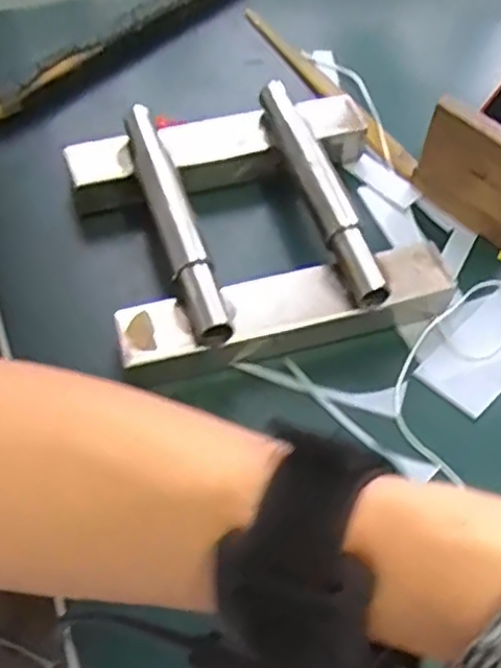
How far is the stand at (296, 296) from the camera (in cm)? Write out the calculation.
Opposite edges: (115, 331), (438, 251)
True span ≈ 20.4 cm
Apparent span = √((438 − 115)² + (331 − 251)²) = 333 px
Focal length ≈ 710 px
Distance from the camera = focal length × true span ÷ apparent span = 710 × 20.4 ÷ 333 = 43.5 cm
